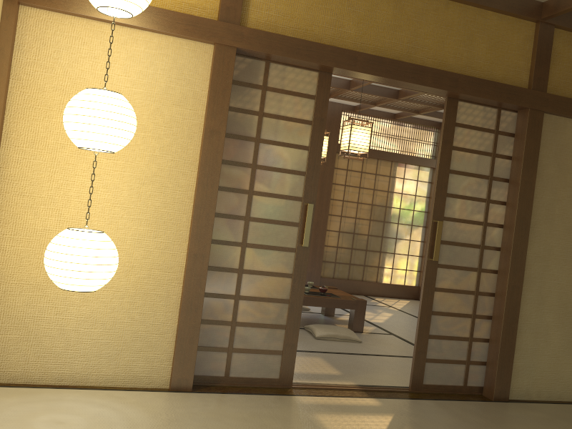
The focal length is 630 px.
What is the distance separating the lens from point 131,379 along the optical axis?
4044 millimetres

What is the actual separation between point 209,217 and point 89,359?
114cm

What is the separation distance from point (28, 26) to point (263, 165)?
1678mm

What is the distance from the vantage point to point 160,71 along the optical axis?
158 inches

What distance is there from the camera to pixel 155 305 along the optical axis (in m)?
4.06

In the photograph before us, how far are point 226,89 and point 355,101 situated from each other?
5341 mm

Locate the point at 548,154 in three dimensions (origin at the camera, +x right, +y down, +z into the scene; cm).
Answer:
(205, -47, 488)

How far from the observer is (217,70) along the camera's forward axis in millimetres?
4057

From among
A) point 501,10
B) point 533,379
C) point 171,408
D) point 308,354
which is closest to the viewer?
point 171,408

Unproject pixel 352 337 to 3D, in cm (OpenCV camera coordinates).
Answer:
(66, 122, 630)

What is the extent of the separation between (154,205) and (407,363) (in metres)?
2.85

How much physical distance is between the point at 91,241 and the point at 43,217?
0.85 metres

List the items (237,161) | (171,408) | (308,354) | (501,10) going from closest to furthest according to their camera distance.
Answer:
(171,408), (237,161), (501,10), (308,354)

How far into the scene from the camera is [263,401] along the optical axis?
4047mm

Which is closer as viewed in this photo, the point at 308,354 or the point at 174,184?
the point at 174,184

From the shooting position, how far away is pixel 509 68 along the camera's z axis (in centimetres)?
474

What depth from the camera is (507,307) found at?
477cm

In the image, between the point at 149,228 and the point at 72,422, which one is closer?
the point at 72,422

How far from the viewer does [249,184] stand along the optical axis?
4.33 meters

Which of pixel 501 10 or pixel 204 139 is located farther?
pixel 501 10

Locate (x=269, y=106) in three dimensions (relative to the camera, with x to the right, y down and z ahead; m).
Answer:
(-0.12, -0.75, 4.35)

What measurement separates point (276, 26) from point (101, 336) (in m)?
2.29

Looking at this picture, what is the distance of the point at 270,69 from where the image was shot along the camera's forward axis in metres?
4.34
